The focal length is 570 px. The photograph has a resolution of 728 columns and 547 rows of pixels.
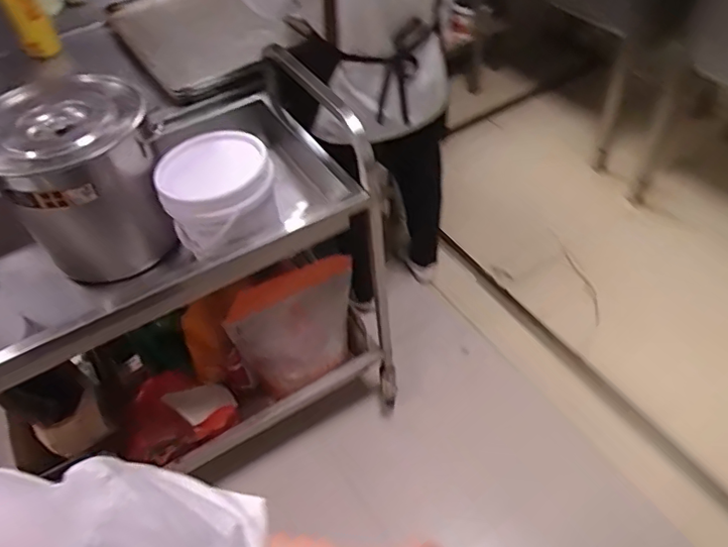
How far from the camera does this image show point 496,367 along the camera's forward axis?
1744 mm

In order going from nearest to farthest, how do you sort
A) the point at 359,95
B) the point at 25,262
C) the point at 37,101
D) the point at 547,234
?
the point at 37,101
the point at 25,262
the point at 359,95
the point at 547,234

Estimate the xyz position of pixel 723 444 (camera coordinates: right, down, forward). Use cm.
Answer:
(100.7, 47.9, 159.5)

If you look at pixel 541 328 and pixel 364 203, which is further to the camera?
pixel 541 328

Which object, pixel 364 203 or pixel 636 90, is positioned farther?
pixel 636 90

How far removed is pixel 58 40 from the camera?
1.45 meters

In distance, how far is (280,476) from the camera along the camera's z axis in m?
1.60

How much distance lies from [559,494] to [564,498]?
0.047 ft

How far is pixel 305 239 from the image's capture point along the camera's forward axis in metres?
1.10

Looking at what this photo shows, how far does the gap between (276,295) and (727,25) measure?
163.7 cm

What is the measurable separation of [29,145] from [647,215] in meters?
2.01

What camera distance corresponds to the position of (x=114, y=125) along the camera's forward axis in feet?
3.20

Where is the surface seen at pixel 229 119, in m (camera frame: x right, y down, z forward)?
(-0.320, -0.365, 1.353)

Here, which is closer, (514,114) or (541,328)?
(541,328)

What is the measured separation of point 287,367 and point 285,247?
18.12 inches

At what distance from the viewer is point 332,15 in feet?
4.03

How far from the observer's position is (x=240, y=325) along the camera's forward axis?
1312 millimetres

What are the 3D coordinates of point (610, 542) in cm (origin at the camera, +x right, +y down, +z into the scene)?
(54.8, 59.8, 126.7)

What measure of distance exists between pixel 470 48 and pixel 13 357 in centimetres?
218.8

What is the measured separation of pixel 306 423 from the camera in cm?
159.6

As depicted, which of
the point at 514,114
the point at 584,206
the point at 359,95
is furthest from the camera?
the point at 514,114

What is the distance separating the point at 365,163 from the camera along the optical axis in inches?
43.74

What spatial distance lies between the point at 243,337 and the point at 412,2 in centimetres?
84.2
